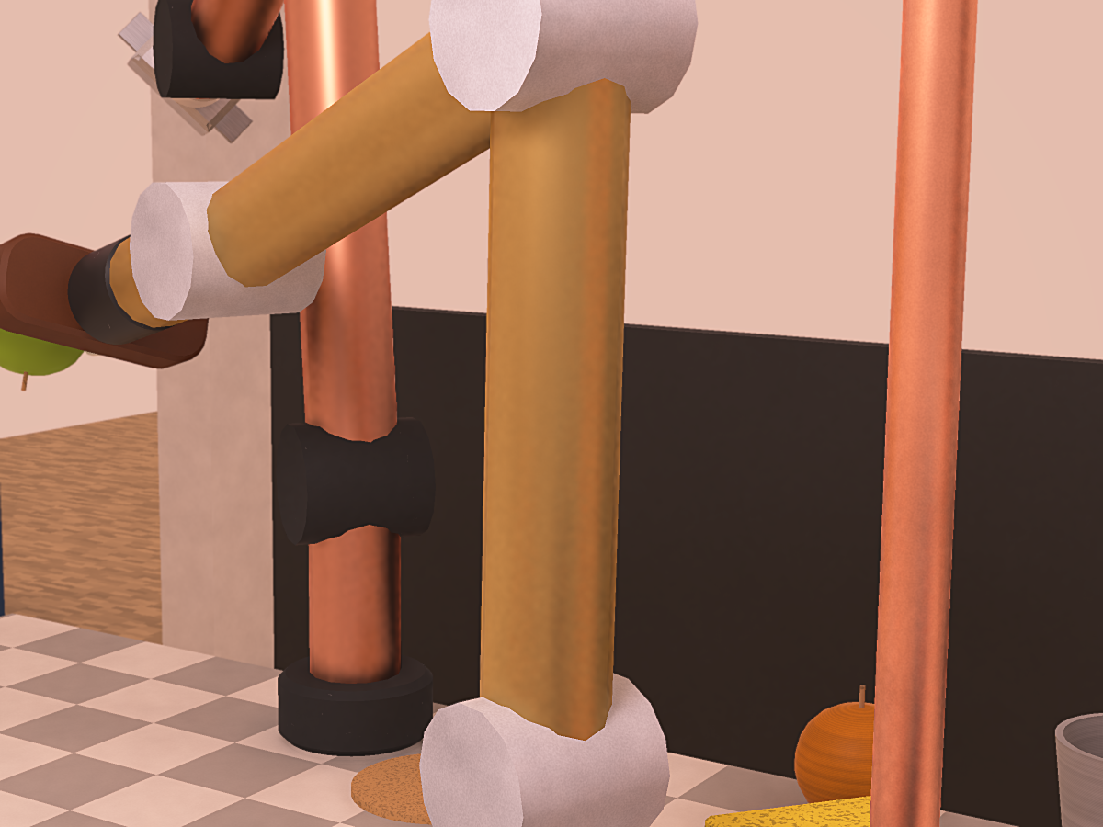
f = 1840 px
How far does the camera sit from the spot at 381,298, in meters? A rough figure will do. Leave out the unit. 0.96
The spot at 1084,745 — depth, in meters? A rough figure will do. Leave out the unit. 0.75
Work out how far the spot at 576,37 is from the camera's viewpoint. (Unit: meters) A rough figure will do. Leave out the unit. 0.59
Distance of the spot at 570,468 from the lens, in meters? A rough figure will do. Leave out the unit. 0.63
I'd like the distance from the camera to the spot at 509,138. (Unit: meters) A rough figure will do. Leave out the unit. 0.62
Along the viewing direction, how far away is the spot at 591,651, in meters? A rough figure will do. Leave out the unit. 0.65
